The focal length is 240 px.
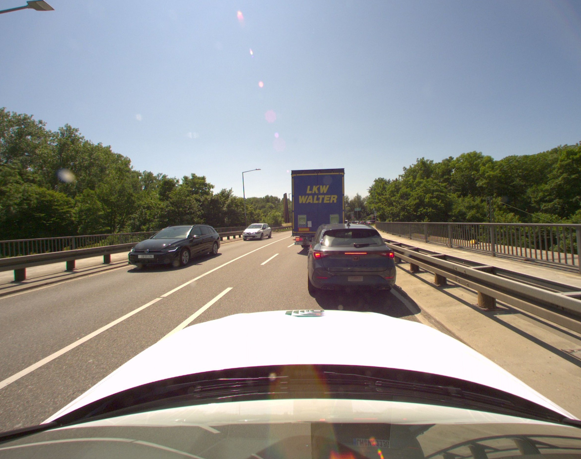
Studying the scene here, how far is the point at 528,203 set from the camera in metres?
48.6

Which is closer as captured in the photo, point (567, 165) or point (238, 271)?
point (238, 271)

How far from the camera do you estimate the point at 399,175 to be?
64843 mm

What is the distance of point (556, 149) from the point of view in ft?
168

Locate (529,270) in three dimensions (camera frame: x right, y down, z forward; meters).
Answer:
(5.29, 0.90, 5.08)

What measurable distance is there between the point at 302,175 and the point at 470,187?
2681 inches

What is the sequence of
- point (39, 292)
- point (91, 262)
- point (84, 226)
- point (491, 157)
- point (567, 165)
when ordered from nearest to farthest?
point (39, 292), point (91, 262), point (84, 226), point (567, 165), point (491, 157)

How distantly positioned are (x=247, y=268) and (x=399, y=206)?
4140cm

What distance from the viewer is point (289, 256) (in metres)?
10.3

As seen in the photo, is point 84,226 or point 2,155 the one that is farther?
point 2,155

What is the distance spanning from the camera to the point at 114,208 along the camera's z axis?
124ft

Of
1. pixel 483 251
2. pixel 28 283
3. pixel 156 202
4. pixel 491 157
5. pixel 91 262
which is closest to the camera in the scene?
pixel 28 283

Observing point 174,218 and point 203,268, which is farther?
point 174,218

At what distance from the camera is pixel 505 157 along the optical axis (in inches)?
2218

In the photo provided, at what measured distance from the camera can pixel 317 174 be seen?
11474mm

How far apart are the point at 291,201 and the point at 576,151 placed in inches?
2639

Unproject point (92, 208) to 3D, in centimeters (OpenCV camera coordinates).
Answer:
(-2871, -308, 3617)

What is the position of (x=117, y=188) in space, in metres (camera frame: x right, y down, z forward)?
(-26.40, -6.26, 37.79)

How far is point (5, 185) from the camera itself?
30.4 m

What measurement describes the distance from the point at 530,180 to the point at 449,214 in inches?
981

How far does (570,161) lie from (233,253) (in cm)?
6546

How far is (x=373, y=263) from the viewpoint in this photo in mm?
4171

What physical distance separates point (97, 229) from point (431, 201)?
54.3m
